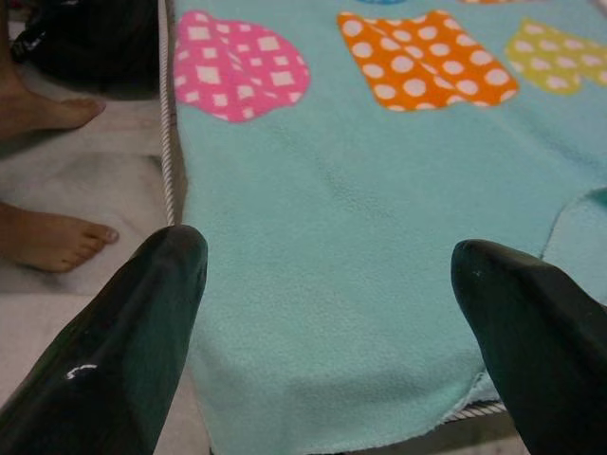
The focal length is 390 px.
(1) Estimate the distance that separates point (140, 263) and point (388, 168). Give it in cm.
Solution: 23.5
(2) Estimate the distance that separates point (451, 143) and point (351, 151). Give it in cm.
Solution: 8.4
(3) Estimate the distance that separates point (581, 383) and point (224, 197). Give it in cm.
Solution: 22.0
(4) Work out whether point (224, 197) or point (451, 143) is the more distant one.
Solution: point (451, 143)
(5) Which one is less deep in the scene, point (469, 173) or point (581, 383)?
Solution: point (581, 383)
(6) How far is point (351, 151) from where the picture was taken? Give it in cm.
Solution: 29.0
